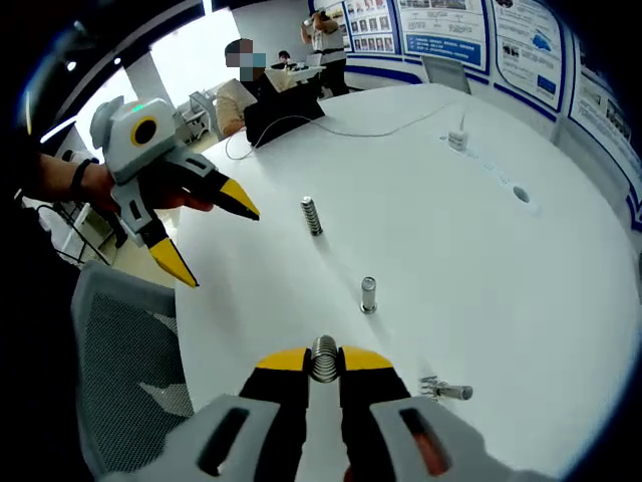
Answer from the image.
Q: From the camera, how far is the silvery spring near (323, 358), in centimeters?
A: Around 10.1 centimeters.
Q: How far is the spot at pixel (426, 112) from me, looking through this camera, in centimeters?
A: Around 46.4 centimeters.
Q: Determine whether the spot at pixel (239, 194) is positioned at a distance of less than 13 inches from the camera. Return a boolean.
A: True
